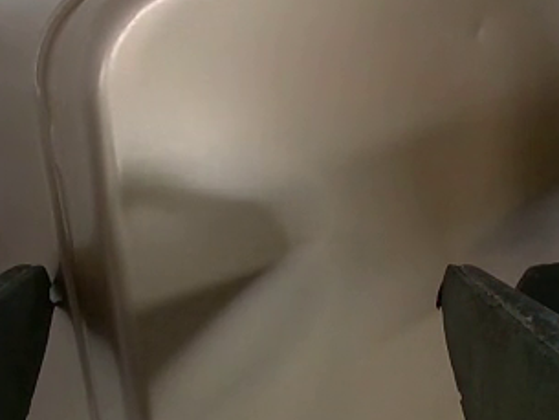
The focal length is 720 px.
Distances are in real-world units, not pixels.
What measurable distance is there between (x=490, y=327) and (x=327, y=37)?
0.232 ft

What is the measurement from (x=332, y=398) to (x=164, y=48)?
0.095 m

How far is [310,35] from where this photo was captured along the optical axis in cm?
15.1

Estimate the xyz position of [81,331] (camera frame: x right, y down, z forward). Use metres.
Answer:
(-0.041, 0.025, 0.147)

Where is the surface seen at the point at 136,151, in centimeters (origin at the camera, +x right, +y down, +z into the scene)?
(-2.6, -1.1, 12.9)

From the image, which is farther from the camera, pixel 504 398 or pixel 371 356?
pixel 371 356

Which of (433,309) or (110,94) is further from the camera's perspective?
(433,309)

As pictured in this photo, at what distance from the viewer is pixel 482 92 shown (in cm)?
19.4

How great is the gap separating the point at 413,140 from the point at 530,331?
0.083 meters

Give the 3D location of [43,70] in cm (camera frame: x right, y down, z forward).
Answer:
(-4.4, -2.6, 13.1)

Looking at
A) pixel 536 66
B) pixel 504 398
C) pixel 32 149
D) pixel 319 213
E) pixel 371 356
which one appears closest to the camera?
pixel 504 398

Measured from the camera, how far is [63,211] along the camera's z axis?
0.140m

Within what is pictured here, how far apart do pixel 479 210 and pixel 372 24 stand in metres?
0.068

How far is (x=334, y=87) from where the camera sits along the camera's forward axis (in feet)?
0.517

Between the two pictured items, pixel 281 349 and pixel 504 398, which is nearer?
pixel 504 398

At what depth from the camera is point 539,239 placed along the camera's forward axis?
22.8 centimetres

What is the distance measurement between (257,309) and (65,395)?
0.051 meters

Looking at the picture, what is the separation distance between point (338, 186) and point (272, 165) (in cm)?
2.1

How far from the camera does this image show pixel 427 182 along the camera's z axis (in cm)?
18.5

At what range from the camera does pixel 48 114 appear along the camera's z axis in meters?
0.133

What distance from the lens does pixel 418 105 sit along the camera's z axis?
0.177 meters

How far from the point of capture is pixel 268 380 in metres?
0.160

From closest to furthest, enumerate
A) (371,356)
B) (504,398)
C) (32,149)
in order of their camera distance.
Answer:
(504,398) < (32,149) < (371,356)
